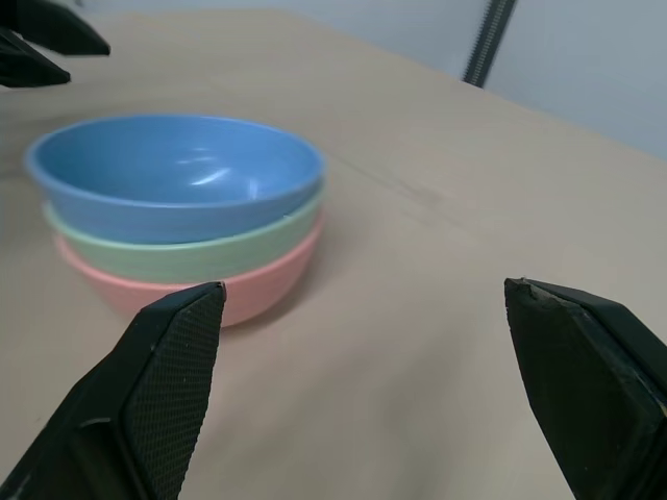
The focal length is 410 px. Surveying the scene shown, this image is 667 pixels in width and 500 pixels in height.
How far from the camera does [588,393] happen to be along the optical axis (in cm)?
6.7

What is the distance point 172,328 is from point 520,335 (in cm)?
7.3

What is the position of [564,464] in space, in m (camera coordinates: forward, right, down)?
(0.074, 0.043, 0.039)

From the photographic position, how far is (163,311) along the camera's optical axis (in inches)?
3.01

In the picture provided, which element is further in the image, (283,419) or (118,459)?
(283,419)

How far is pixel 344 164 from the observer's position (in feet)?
1.284

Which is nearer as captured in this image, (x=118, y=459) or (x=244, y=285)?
(x=118, y=459)

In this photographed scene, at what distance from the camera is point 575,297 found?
0.076 metres

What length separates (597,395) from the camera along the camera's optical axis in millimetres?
65

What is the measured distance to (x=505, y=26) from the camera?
840 mm

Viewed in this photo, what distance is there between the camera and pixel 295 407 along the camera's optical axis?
0.666ft

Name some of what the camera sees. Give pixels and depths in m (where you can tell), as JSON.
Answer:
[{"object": "green bowl", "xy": [210, 250], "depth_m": 0.177}, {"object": "pink bowl", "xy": [235, 294]}]

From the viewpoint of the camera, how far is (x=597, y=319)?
0.231ft

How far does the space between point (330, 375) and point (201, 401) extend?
14.2cm

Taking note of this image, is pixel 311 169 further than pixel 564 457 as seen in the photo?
Yes

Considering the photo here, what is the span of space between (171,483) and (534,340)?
2.92 inches

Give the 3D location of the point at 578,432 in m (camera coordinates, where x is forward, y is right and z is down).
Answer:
(0.069, 0.043, 0.031)

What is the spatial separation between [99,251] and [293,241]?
0.087 meters
